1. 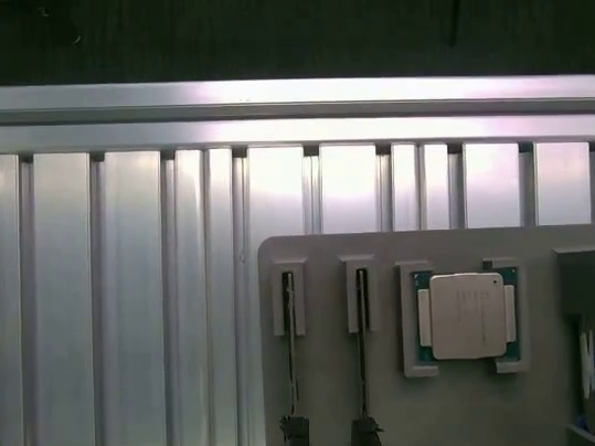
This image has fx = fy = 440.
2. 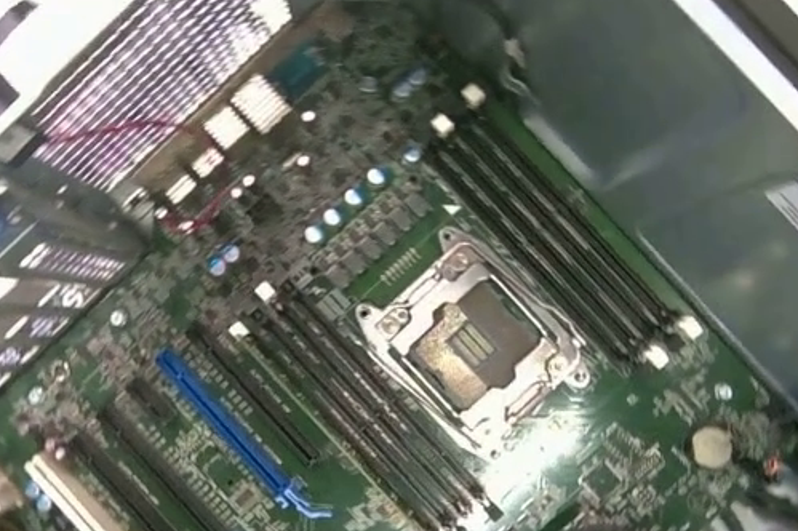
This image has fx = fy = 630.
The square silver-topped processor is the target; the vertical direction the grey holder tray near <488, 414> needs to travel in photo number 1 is up.
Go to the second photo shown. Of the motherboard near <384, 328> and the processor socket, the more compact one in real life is the processor socket.
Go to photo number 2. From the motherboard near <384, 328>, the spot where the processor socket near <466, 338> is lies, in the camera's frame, 4.0 cm right, 0.5 cm down and 0.1 cm forward.
